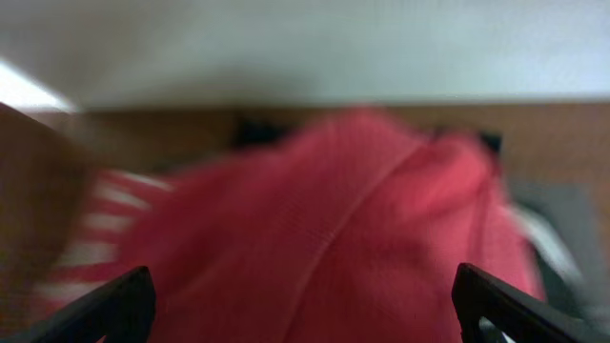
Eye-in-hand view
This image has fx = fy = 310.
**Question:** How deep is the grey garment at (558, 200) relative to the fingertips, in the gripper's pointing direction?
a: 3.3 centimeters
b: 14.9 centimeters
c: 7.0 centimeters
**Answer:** b

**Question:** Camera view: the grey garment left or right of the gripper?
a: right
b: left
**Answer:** a

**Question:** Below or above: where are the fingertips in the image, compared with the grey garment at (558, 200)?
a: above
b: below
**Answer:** b

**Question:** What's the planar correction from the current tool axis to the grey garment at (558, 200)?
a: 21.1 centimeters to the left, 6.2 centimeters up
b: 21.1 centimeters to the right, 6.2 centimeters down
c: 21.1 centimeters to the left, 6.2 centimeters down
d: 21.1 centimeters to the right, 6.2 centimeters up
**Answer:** b

